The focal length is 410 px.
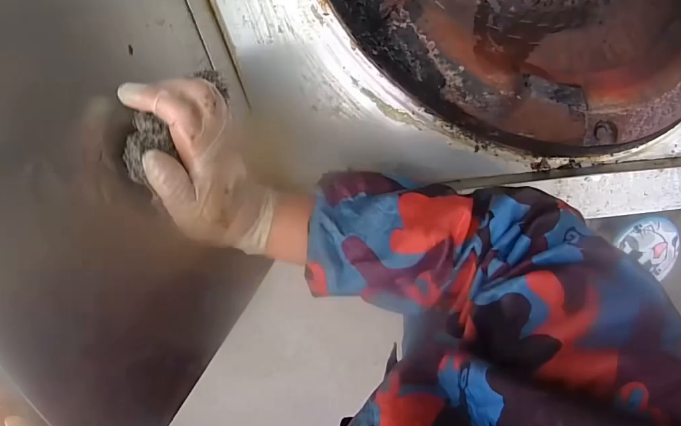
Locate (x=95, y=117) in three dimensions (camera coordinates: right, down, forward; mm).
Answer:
(-158, -67, 230)

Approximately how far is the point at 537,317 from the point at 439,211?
10.6cm

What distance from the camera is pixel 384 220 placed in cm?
29.9

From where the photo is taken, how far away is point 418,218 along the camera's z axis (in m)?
0.292

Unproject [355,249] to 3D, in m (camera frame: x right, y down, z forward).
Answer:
(0.011, 0.026, 0.296)

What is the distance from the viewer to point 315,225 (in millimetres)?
291

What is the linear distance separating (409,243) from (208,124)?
156 millimetres

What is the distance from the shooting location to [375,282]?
0.293 metres

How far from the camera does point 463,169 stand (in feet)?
1.341

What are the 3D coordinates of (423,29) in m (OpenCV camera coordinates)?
(0.068, -0.136, 0.282)

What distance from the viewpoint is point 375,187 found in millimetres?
327

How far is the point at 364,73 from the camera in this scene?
1.258 ft

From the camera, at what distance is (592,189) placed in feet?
1.135

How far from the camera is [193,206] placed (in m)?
0.249
